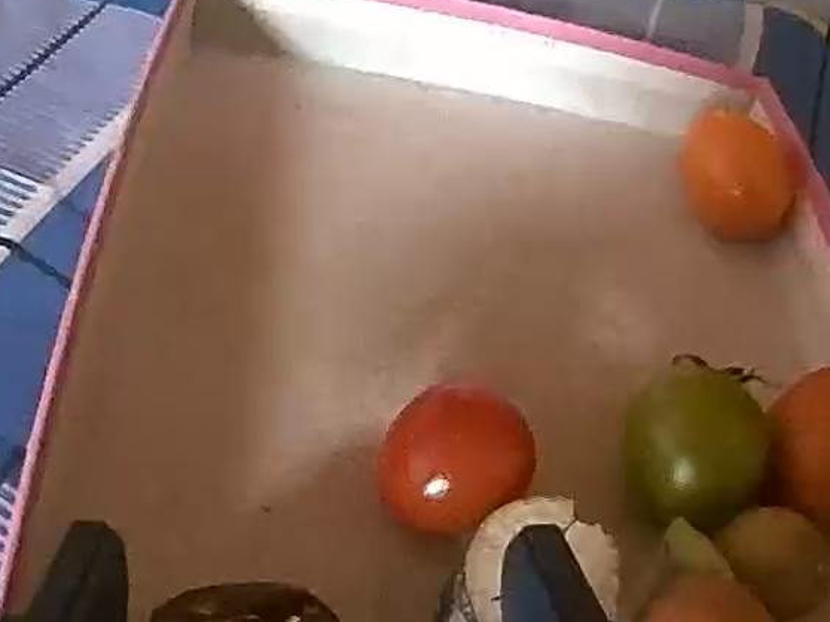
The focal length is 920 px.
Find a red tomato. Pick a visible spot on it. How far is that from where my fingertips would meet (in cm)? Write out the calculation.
Where the fingertips would meet: at (307, 540), depth ≈ 13.1 cm
Red tomato: at (454, 457), depth ≈ 16.3 cm
Forward = object depth - fingertip depth = 16.3 - 13.1 = 3.2 cm
Right of the fingertips ≈ 2.7 cm
Down from the fingertips ≈ -0.7 cm
Distance = √(forward² + right² + down²) = √(3.2² + 2.7² + (-0.7)²) = 4.2 cm
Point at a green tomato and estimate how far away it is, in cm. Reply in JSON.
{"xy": [693, 430], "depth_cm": 16.9}
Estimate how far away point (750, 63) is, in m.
0.310
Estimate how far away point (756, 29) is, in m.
0.319
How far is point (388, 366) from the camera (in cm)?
20.1
